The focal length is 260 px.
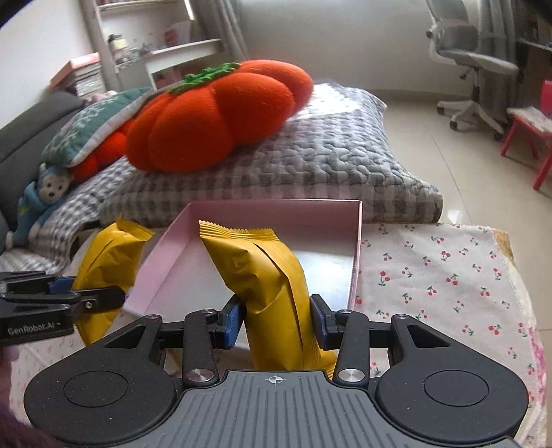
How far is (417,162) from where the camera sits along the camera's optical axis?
3.356 ft

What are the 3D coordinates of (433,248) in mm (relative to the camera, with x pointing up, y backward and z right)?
(-13, -276, 194)

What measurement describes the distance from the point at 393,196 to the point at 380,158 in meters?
0.07

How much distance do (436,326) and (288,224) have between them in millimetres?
229

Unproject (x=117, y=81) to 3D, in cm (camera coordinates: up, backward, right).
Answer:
(94.2, -111.1, -95.7)

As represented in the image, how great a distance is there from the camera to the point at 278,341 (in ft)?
0.37

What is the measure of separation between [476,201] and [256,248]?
1012 mm

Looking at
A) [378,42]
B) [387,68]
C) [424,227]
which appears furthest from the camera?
[387,68]

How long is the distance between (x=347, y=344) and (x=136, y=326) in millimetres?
72

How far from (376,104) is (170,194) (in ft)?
1.98

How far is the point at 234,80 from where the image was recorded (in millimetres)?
342

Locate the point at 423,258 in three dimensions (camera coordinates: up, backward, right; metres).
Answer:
(-0.025, -0.268, 0.173)

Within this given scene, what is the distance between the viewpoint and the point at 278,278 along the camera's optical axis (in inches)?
4.83

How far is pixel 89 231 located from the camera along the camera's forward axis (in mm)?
473

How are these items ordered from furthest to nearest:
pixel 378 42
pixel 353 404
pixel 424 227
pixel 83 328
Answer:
1. pixel 378 42
2. pixel 424 227
3. pixel 83 328
4. pixel 353 404

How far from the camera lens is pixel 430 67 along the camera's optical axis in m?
1.44

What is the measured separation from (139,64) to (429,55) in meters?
1.71

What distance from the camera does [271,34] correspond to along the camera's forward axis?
1.58m

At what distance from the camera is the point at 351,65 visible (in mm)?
1645

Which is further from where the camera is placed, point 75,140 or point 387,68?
point 387,68

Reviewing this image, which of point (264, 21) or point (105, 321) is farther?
point (264, 21)

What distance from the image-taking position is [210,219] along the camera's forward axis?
392mm

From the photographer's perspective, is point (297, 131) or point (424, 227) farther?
point (297, 131)
